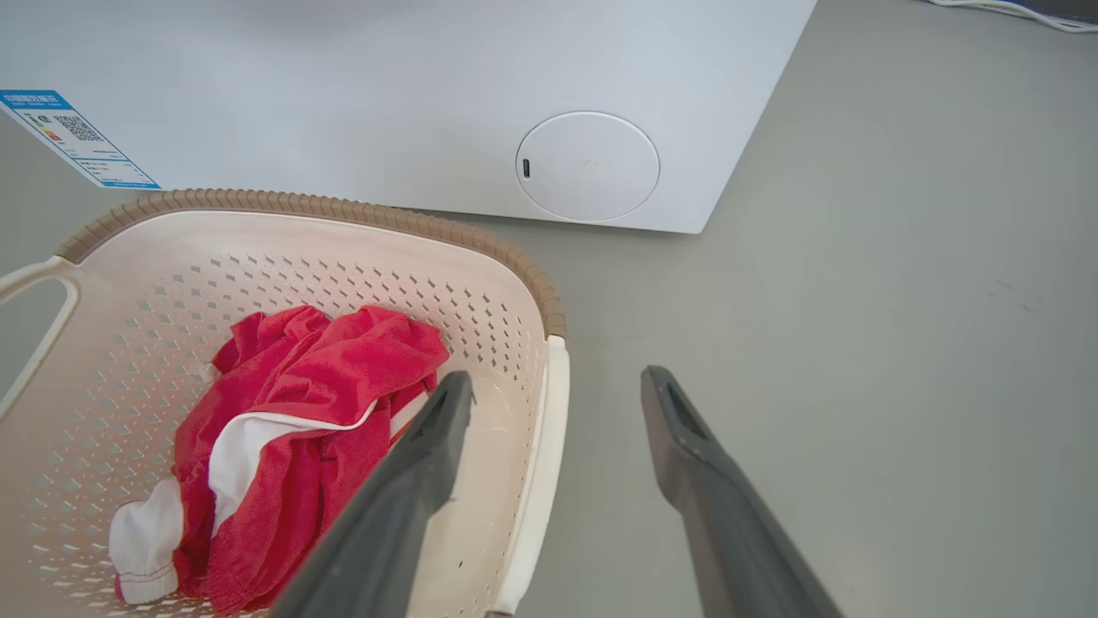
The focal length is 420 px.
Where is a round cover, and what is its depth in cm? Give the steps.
Pixel: (588, 166)
Opposite edges: (516, 166), (660, 166)
Span in pixels = 660 − 516 = 144 px
True span ≈ 10.0 cm
Depth = focal length × true span / span in pixels = 420 × 10.0 / 144 = 29.2 cm
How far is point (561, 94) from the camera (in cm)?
24.1
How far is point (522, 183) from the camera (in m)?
0.314
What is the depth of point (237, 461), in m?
0.207
